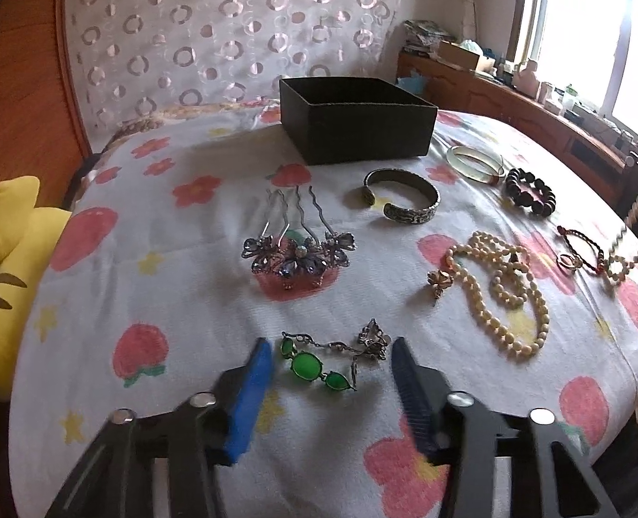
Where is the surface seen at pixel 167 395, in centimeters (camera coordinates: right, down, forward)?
(-7.0, 6.1, 10.8)

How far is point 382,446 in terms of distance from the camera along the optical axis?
0.098m

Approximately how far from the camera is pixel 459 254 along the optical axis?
0.177 metres

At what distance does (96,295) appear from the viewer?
5.64 inches

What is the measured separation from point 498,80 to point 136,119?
202.3 centimetres

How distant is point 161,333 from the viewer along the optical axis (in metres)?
0.131

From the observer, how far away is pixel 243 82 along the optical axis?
1.703 m

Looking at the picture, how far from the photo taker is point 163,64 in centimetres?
138.0

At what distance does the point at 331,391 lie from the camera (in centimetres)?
11.5

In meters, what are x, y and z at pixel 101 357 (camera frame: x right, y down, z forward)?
(-0.118, 0.051, 0.116)

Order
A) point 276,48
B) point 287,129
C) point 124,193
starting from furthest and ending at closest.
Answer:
point 276,48 → point 287,129 → point 124,193

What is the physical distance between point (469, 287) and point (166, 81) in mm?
2124

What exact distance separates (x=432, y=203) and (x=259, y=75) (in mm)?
2008

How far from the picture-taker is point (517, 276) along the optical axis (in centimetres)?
16.1

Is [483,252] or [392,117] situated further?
[392,117]

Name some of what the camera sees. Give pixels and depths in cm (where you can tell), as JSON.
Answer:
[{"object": "black open box", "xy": [356, 117], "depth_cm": 22.0}, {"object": "silver cuff", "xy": [401, 195], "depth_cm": 22.0}, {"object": "green-stone bracelet", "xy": [316, 366]}, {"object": "jade bangle", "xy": [474, 164]}, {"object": "flower hair comb", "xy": [298, 253], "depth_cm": 15.3}, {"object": "coiled pearl necklace", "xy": [502, 291]}]

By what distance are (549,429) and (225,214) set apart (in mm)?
210

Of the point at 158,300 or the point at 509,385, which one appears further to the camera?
the point at 158,300
